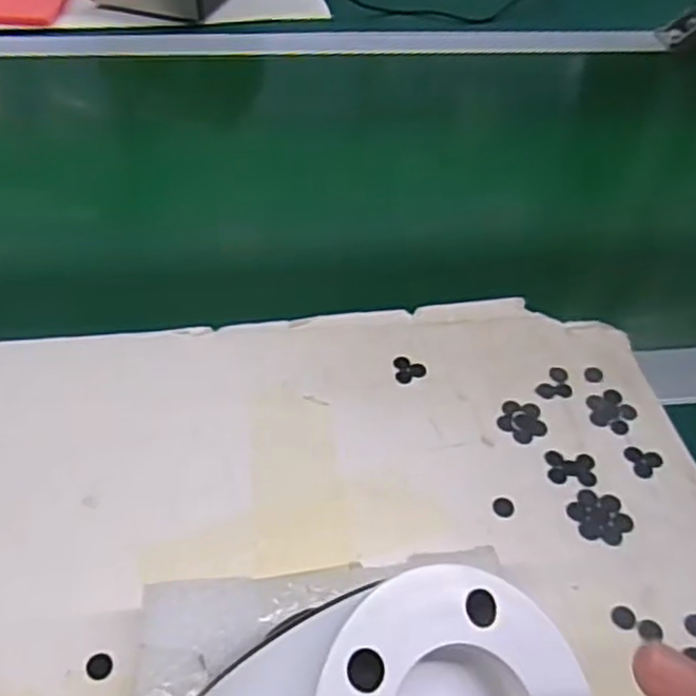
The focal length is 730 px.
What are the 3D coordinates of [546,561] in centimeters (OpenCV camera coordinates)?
(9.4, 10.1, 35.3)

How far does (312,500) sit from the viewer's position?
0.357 m

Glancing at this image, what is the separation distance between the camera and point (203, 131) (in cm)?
122.5

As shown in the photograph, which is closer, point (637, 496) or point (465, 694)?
point (465, 694)

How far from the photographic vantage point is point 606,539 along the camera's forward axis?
0.363 m

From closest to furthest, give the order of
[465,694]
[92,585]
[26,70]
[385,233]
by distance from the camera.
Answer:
[465,694]
[92,585]
[26,70]
[385,233]

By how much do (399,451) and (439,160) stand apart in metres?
0.937

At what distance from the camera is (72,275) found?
1.287m

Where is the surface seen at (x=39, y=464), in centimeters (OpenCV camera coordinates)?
(-15.6, 5.9, 36.0)

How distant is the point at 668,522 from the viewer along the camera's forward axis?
0.370 m

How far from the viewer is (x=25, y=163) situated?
1.192m

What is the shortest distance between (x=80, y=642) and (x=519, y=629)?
0.193m

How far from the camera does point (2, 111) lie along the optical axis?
1.141 m

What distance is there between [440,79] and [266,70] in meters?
0.286

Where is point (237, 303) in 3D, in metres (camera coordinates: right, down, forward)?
(-0.209, -0.085, 1.362)

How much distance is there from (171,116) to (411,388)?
3.132 feet

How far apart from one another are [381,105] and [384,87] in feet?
0.101

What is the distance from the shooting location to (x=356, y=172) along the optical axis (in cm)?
126.9

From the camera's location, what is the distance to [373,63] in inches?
46.51

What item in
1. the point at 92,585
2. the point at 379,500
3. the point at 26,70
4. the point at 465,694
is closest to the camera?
the point at 465,694

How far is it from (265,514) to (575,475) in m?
0.162

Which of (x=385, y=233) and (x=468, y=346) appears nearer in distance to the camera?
(x=468, y=346)

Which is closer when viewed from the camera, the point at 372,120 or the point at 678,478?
the point at 678,478
